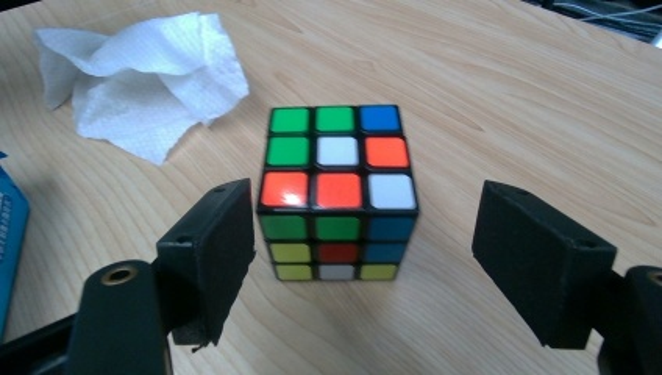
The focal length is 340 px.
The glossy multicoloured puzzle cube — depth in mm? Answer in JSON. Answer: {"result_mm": 114}
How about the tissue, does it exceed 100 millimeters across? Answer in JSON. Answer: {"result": false}
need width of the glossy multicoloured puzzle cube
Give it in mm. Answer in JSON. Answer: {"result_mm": 47}
